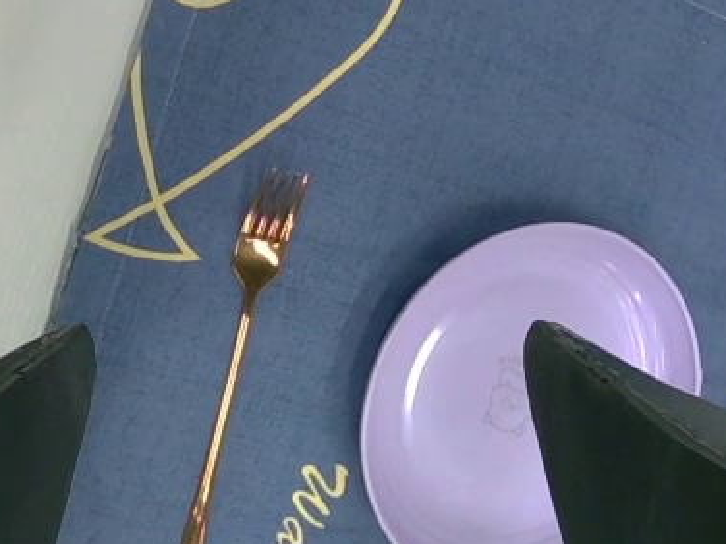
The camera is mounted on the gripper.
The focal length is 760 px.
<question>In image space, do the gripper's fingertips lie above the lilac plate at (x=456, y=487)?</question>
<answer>Yep.</answer>
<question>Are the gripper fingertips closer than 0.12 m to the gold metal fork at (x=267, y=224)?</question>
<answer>Nope.</answer>
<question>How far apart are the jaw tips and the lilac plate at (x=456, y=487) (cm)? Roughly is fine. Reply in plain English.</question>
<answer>From the end effector fingertips to the lilac plate at (x=456, y=487) it is 29 cm.</answer>
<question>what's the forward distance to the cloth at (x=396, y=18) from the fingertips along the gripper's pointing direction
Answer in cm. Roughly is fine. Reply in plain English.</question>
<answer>The along-axis distance from the fingertips to the cloth at (x=396, y=18) works out to 23 cm.</answer>
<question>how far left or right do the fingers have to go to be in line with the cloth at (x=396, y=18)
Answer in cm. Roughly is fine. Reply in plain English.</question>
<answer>To line the gripper up with the cloth at (x=396, y=18), it needs to move 4 cm right.</answer>
